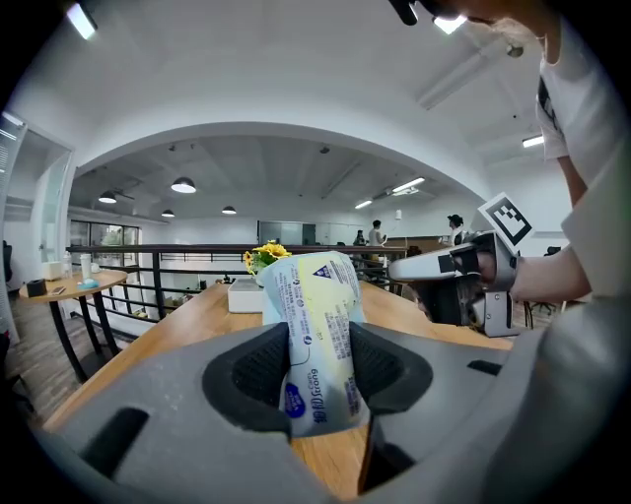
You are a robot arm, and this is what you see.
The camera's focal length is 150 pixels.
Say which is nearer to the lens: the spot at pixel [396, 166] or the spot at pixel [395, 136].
the spot at pixel [395, 136]
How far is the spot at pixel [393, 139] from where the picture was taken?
1.4 metres
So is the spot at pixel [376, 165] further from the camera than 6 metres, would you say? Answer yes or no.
no
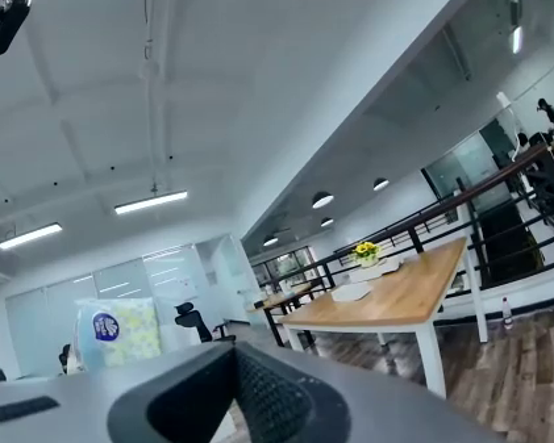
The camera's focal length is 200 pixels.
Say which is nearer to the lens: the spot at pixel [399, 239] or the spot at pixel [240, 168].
the spot at pixel [240, 168]
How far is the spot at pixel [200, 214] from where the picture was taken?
4.3 metres
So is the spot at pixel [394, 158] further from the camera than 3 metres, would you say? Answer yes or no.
yes
